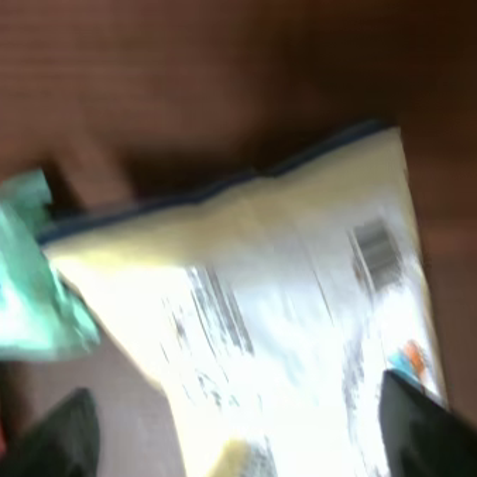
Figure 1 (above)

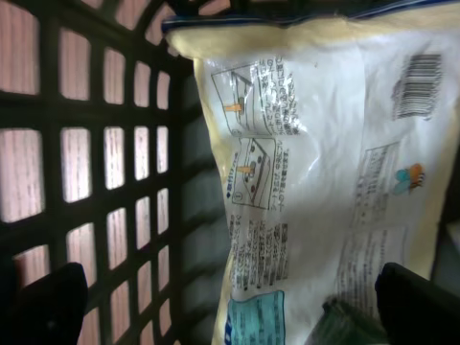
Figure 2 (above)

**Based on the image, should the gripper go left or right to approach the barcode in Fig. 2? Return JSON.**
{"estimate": "right"}

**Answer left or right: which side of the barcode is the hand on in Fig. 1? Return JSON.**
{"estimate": "left"}

